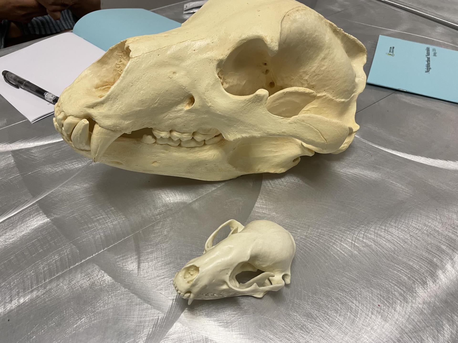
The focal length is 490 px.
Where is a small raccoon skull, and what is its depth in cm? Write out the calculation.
Position in the image: (238, 260)
Opposite edges: (175, 287), (294, 242)
Span in pixels = √((294 - 175)² + (287 - 242)²) = 127 px
Physical span ≈ 10.4 cm
Distance from the camera = focal length × physical span / span in pixels = 490 × 10.4 / 127 = 40.1 cm
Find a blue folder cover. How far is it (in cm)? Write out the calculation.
Position in the image: (120, 25)
Opposite edges: (73, 30), (180, 23)
Span in pixels = √((180 - 73)² + (30 - 23)²) = 107 px
Physical span ≈ 15.3 cm
Distance from the camera = focal length × physical span / span in pixels = 490 × 15.3 / 107 = 70.1 cm
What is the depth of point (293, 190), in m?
0.505
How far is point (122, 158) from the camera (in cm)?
44.5
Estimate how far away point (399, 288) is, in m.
0.440
